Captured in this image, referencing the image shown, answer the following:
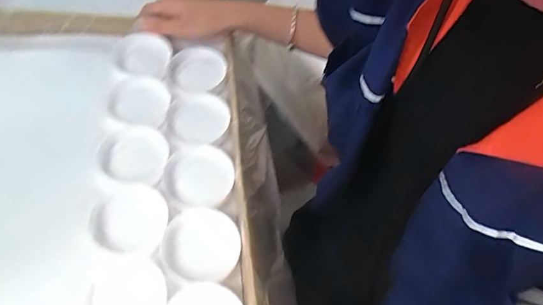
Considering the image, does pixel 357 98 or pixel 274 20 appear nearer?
pixel 357 98

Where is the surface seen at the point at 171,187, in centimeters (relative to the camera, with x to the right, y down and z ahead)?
(-10.9, 3.9, 41.9)

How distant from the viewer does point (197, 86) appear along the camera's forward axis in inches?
20.04

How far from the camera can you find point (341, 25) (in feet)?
1.269

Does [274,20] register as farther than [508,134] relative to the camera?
Yes

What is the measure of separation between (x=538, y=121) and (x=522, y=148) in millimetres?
16

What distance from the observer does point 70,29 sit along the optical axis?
20.88 inches

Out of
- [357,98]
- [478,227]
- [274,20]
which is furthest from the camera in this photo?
[274,20]

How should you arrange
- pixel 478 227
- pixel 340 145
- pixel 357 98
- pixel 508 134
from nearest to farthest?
pixel 508 134
pixel 478 227
pixel 357 98
pixel 340 145

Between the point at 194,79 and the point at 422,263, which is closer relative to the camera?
the point at 422,263

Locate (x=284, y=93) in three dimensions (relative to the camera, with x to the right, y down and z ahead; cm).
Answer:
(2.8, -12.7, 83.5)

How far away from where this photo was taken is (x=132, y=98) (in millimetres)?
491

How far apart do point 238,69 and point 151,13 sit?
14.8 centimetres

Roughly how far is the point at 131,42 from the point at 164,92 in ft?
0.282

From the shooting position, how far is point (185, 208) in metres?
0.408

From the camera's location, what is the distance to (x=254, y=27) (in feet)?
1.607

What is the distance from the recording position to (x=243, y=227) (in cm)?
37.5

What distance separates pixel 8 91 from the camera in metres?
0.564

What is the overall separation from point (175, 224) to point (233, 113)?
144mm

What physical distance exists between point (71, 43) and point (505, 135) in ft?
1.841

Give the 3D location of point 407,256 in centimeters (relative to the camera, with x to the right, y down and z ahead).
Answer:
(12.4, 9.5, 35.9)

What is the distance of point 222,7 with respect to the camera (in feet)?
1.578

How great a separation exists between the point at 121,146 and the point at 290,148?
78.4 cm
